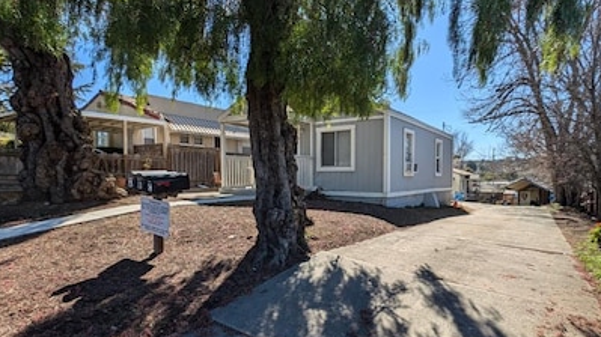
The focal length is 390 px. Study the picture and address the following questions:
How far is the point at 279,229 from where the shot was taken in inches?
203

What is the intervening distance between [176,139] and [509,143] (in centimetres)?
1746

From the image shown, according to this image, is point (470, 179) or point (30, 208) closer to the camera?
point (30, 208)

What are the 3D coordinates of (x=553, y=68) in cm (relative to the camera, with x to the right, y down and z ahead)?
(295, -116, 428)

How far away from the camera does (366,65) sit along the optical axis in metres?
4.31

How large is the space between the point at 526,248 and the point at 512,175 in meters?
14.1

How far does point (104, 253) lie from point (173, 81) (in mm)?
2626

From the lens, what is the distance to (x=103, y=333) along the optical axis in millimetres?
3431

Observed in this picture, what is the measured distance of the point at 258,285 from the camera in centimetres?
448

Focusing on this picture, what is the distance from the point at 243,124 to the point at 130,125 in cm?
760

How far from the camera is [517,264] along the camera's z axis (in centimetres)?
542

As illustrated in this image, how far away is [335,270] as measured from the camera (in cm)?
492

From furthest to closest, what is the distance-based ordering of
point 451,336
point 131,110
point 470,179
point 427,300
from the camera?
point 470,179 > point 131,110 > point 427,300 > point 451,336

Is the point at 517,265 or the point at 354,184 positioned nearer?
the point at 517,265

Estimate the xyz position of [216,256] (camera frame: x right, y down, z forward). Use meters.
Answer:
(-1.13, 1.23, 5.48)

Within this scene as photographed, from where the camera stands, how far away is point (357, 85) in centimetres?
449

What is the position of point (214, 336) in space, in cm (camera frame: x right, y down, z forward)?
(-71, 144, 335)

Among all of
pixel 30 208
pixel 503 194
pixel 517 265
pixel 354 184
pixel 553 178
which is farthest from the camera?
pixel 503 194

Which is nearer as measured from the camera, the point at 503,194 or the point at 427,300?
the point at 427,300

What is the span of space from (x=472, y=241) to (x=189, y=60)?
5.76m

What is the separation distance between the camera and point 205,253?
561 centimetres

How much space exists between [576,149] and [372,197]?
22.8 feet

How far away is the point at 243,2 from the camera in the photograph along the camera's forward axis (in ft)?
16.1
